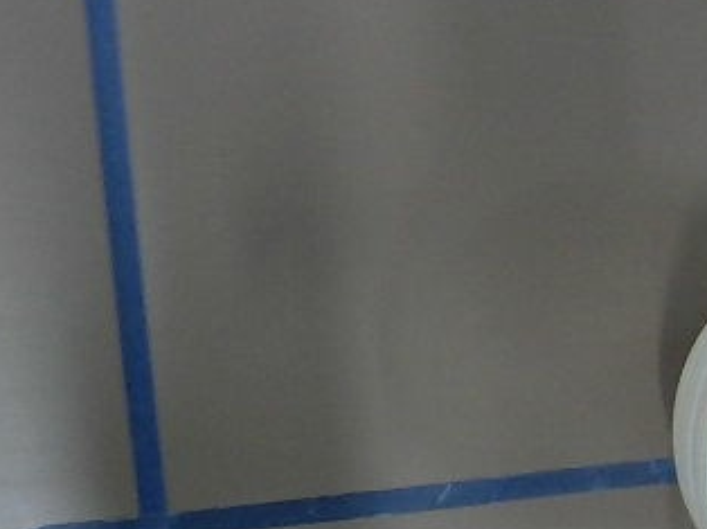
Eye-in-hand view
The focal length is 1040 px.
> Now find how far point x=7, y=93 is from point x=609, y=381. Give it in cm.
23.4cm.
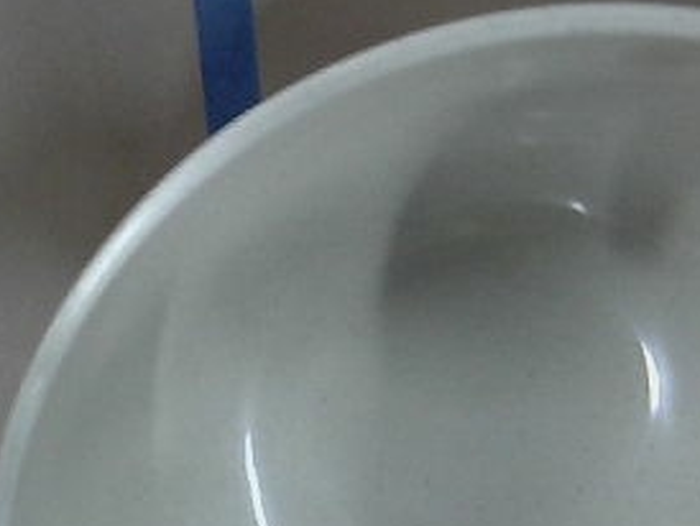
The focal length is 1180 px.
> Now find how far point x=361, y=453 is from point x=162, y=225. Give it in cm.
8.6cm.
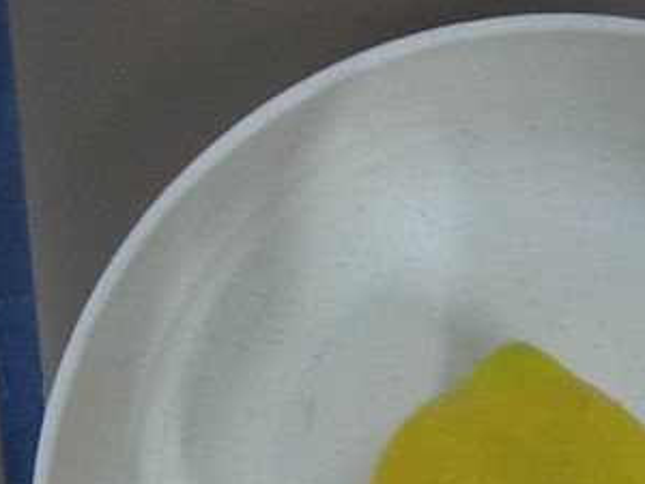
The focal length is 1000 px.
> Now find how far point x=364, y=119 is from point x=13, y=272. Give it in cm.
8.0cm.
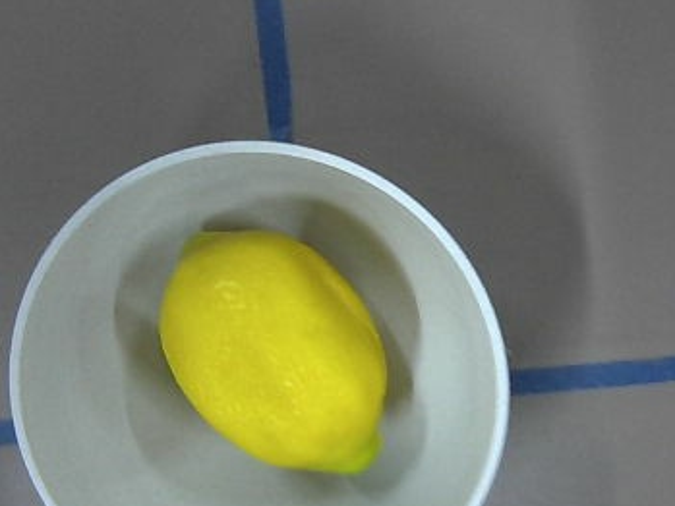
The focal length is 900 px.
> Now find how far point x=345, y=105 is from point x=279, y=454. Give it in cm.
12.6cm.
